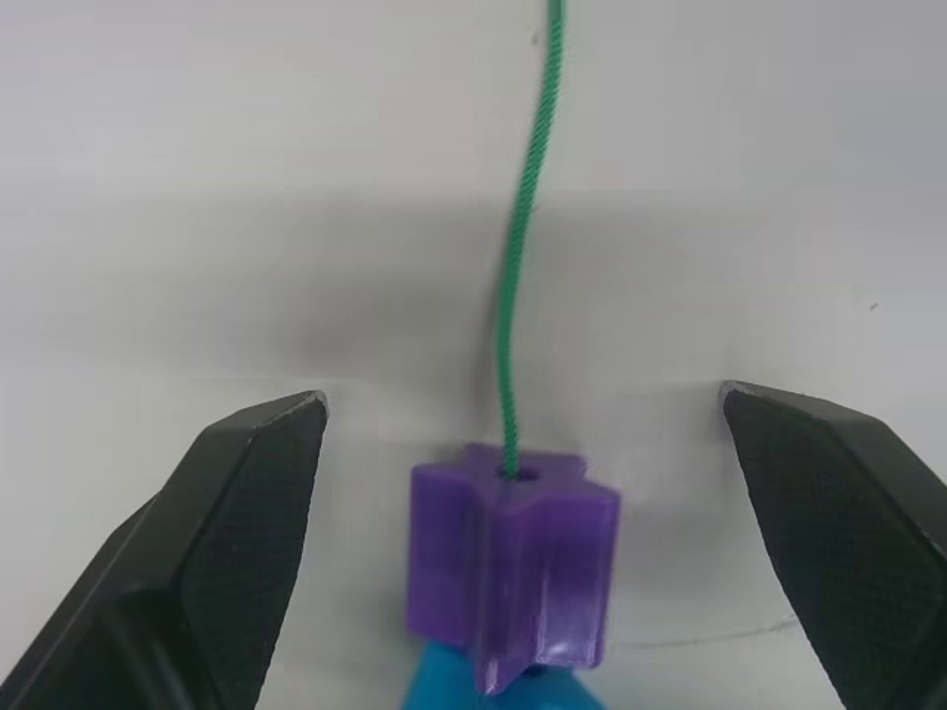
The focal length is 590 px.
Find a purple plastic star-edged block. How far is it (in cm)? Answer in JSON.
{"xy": [511, 555], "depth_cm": 8.1}
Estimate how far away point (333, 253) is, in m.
0.107
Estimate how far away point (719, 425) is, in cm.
10.2
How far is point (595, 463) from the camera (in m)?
0.105
